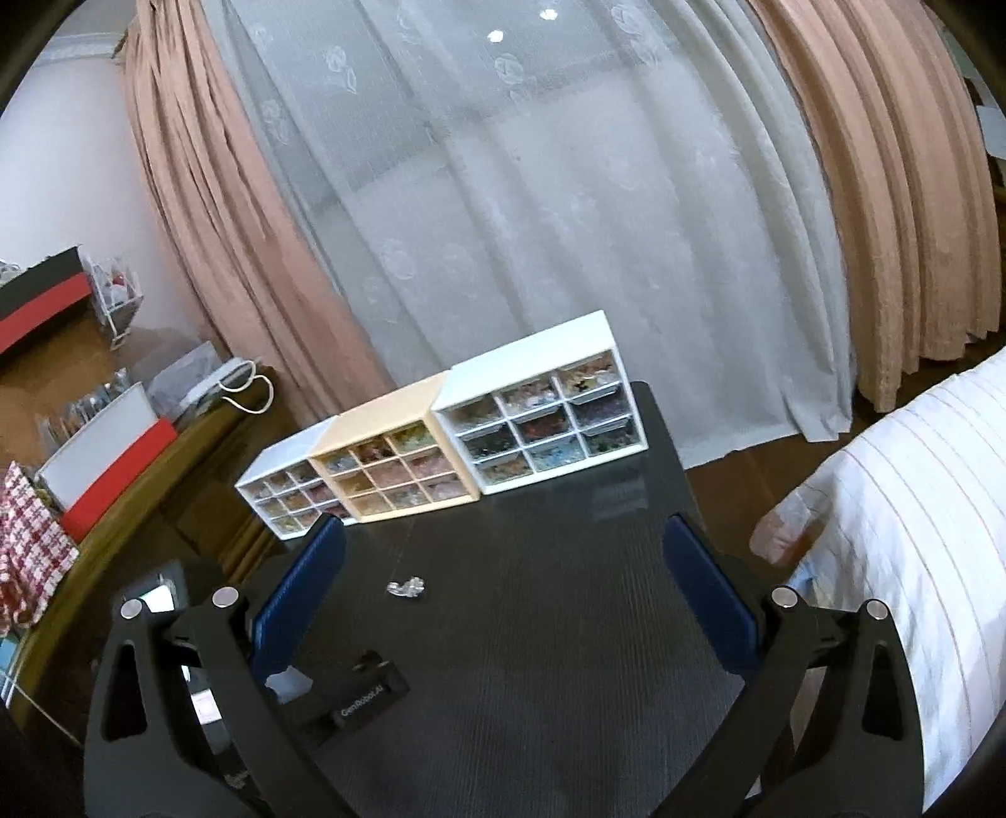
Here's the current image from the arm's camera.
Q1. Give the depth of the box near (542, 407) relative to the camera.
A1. ~35.5 centimetres

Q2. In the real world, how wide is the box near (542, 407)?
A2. ~17.9 centimetres

